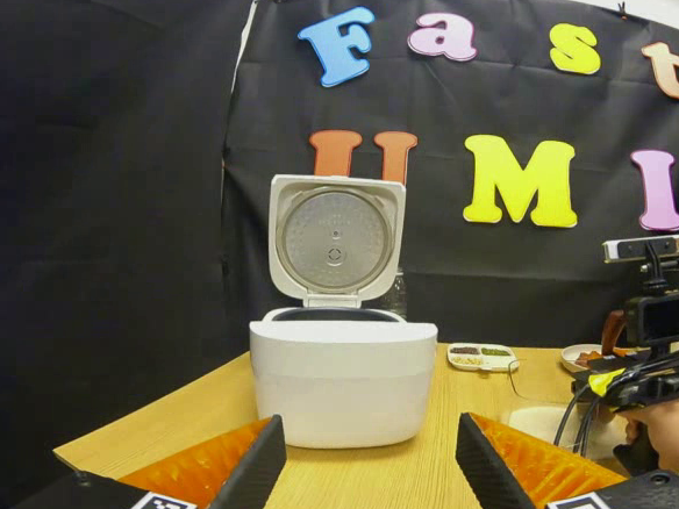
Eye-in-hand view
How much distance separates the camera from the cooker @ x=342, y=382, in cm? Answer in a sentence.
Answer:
The cooker @ x=342, y=382 sits 38.8cm from the camera.
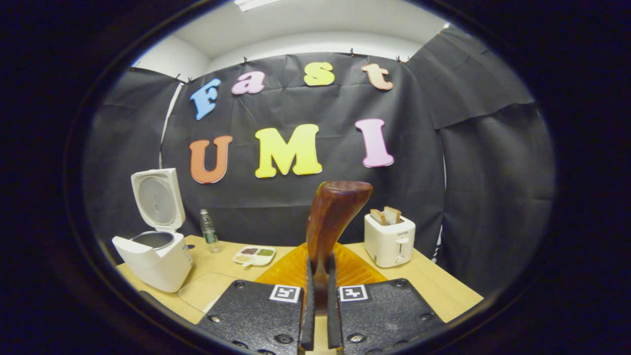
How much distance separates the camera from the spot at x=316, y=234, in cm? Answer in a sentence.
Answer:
The spot at x=316, y=234 sits 9.3cm from the camera.
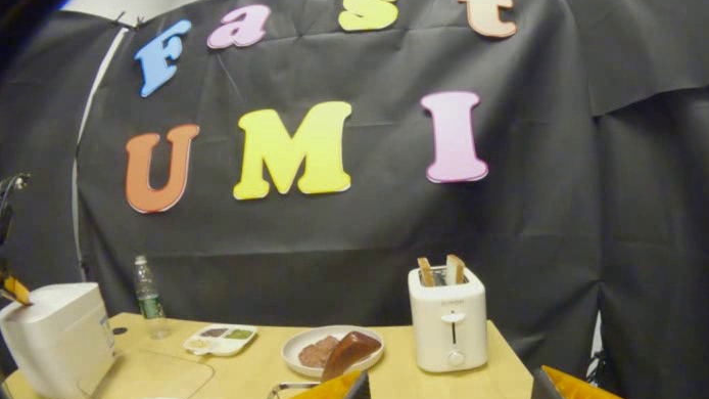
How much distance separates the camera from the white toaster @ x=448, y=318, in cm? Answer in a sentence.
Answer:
The white toaster @ x=448, y=318 sits 44.5cm from the camera.
